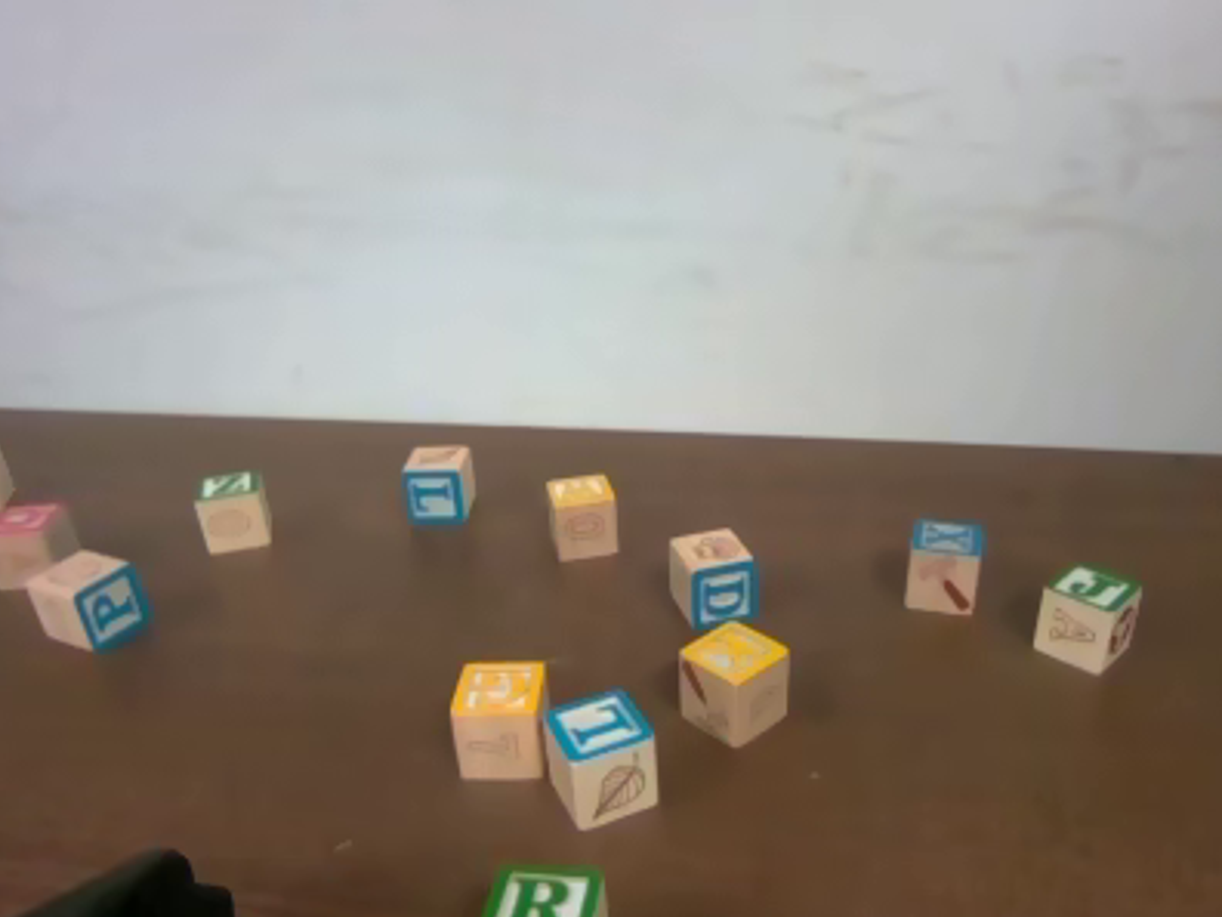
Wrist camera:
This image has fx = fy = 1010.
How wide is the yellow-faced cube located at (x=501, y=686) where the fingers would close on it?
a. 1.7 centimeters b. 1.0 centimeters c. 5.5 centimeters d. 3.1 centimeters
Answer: d
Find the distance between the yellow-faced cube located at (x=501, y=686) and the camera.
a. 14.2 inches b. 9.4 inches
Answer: a
